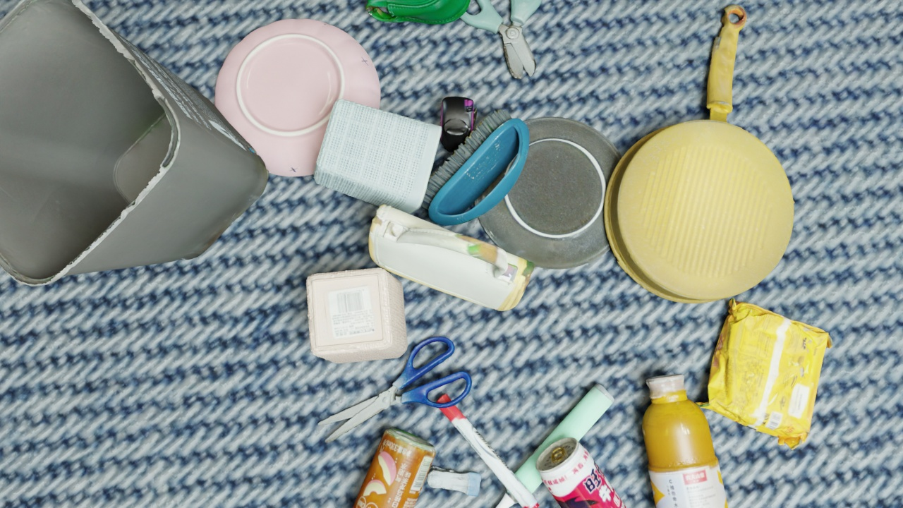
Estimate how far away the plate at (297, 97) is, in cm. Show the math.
Edges: (244, 138), (348, 34)
Real size ≈ 16.8 cm
Apparent size = √((348 - 244)² + (138 - 34)²) = 147 px
Focal length ≈ 650 px
Depth = focal length · real size / apparent size = 650 · 16.8 / 147 = 74.3 cm
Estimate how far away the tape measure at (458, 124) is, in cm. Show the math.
Edges: (454, 96), (453, 151)
Real size ≈ 6.1 cm
Apparent size = √((454 - 453)² + (151 - 96)²) = 55 px
Depth = focal length · real size / apparent size = 650 · 6.1 / 55 = 72.1 cm
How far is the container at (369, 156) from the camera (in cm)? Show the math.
Edges: (321, 142), (431, 172)
Real size ≈ 11.9 cm
Apparent size = √((431 - 321)² + (172 - 142)²) = 114 px
Depth = focal length · real size / apparent size = 650 · 11.9 / 114 = 67.9 cm
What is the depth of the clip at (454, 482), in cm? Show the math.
Edges: (427, 476), (480, 485)
Real size ≈ 5.6 cm
Apparent size = √((480 - 427)² + (485 - 476)²) = 54 px
Depth = focal length · real size / apparent size = 650 · 5.6 / 54 = 67.4 cm
